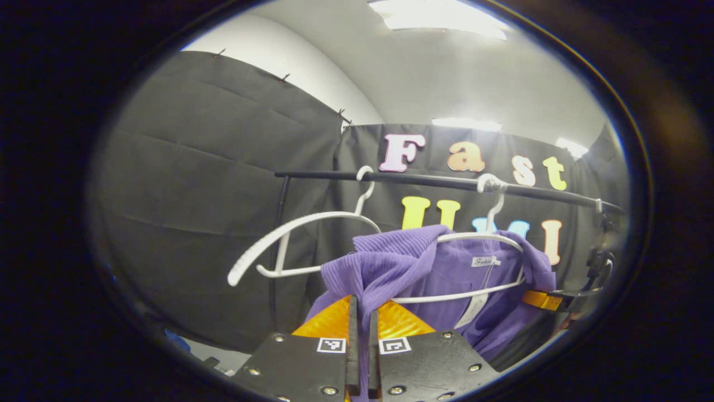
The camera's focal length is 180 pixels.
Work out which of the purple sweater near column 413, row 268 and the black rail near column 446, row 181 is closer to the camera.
The purple sweater
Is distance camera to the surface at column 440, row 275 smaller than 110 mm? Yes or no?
No
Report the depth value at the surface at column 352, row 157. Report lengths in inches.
48 in
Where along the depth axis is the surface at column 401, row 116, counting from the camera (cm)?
281 cm
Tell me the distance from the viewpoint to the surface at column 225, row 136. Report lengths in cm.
64 cm
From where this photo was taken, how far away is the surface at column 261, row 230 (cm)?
81 cm
